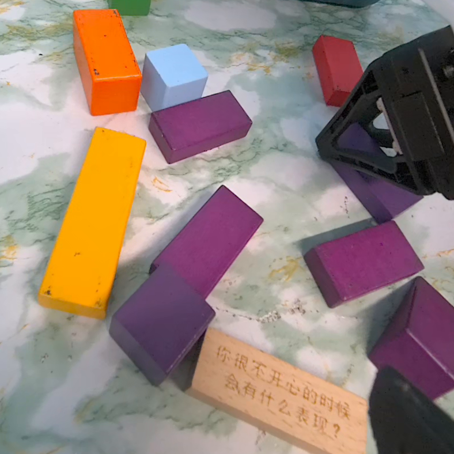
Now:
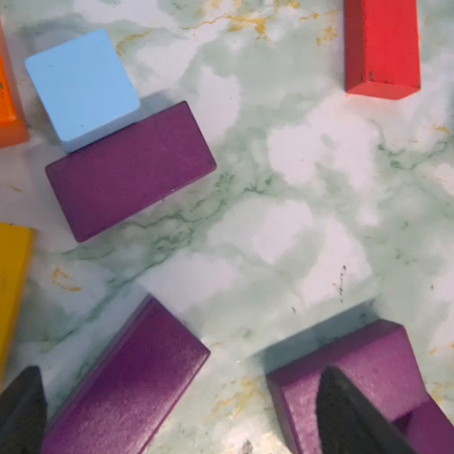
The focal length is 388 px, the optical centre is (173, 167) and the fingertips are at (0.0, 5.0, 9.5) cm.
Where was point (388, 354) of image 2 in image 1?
[387, 234]
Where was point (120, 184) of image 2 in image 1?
[197, 123]
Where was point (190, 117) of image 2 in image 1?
[233, 98]
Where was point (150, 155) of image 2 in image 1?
[213, 111]
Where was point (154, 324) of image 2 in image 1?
[224, 197]
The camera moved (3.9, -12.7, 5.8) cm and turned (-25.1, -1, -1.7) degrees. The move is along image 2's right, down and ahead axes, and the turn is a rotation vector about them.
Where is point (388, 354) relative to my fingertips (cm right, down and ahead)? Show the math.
Match in image 1: (387, 234)
Lens distortion: small
Corrected for the turn = (387, 234) rotated by (25.1, 1, 1.7) degrees = (400, 67)
Shift in y = 67 - 354 = -287 px
Pixels from centre = 67 - 167 = -100 px
Depth = (focal length · move down - pixels from centre · move ahead) / shift = (388 · (-12.7) - (-100) · 5.8) / (-287) = (-4927.6 - (-580)) / (-287) = -4347.6 / (-287) = 15.1 cm
Right of the camera ≈ 8.3 cm
Down from the camera ≈ 6.9 cm
Offset = (right, down, depth) - fingertips = (8.3, 6.9, 15.1) - (0.0, 5.0, 9.5) = (8.3, 1.9, 5.6) cm
Would closing now pinch that exact spot? no
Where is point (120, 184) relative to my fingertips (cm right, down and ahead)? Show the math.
Match in image 1: (197, 123)
Lens distortion: small
Corrected for the turn = (197, 123) rotated by (25.1, 1, 1.7) degrees = (213, -71)
Shift in y = -71 - 184 = -255 px
Pixels from centre = -71 - 167 = -238 px
Depth = (focal length · move down - pixels from centre · move ahead) / shift = (388 · (-12.7) - (-238) · 5.8) / (-255) = (-4927.6 - (-1380.4)) / (-255) = -3547.2 / (-255) = 13.9 cm
Right of the camera = (x - centre x) · depth / focal length = (120 - 173) · 13.9 / 388 = -1.9 cm
Down from the camera = (y - centre y) · depth / focal length = (184 - 167) · 13.9 / 388 = 0.6 cm
Offset = (right, down, depth) - fingertips = (-1.9, 0.6, 13.9) - (0.0, 5.0, 9.5) = (-1.9, -4.4, 4.4) cm
Would closing now pinch that exact spot? no
